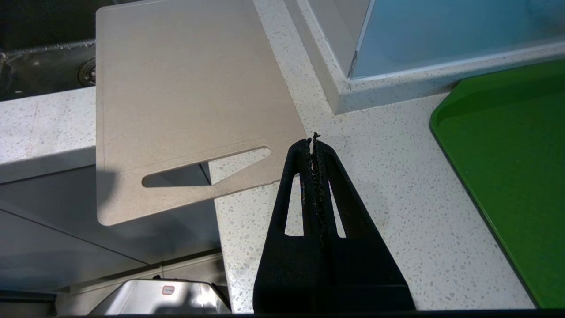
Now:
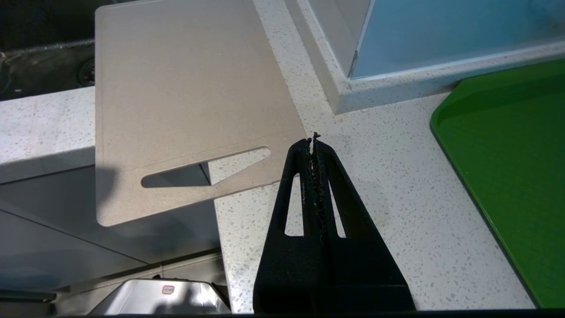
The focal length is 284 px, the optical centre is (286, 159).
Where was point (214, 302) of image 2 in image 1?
[214, 303]
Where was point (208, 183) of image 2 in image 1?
[208, 183]
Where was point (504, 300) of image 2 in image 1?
[503, 299]
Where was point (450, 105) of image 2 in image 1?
[449, 105]
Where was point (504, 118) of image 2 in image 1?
[503, 118]
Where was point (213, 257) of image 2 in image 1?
[213, 257]
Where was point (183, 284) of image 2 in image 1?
[183, 285]
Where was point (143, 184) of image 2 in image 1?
[143, 184]
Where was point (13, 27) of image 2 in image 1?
[14, 28]
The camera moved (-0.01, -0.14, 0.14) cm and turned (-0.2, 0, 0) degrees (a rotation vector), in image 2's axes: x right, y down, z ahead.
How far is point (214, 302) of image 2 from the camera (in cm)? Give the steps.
Same point in image 1: (214, 303)
Lens distortion: small
With the camera's turn undone = (214, 303) rotated by (0.2, 0, 0) degrees = (214, 302)
Shift in x = 214 - 214 = 0 px, too small to triangulate
Estimated depth ≈ 84.8 cm
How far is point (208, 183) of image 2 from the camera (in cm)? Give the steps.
Same point in image 1: (208, 183)
Lens distortion: small
With the camera's turn undone = (208, 183) rotated by (0.2, 0, 0) degrees = (208, 182)
Shift in y = 182 - 183 = -1 px, too small to triangulate
Estimated depth ≈ 32.6 cm
